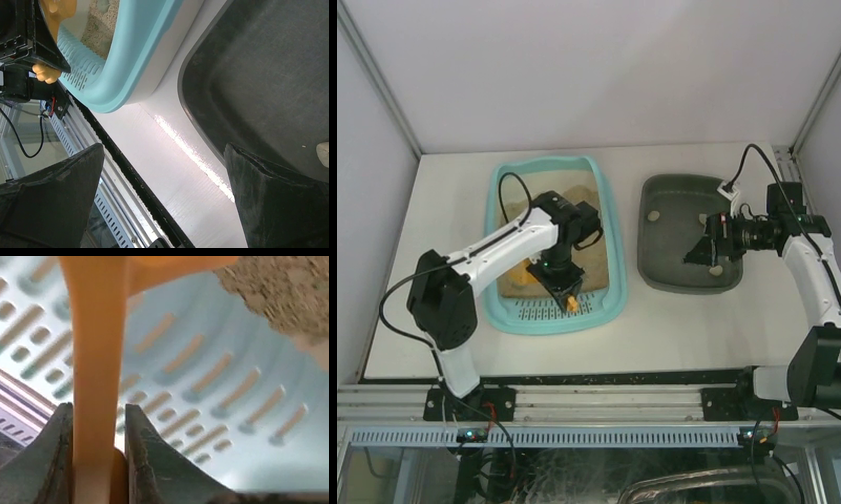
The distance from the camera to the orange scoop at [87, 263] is 7.8 centimeters.
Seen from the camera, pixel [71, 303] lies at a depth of 8.3 centimeters.
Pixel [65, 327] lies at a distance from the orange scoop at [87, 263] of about 5.8 centimeters.
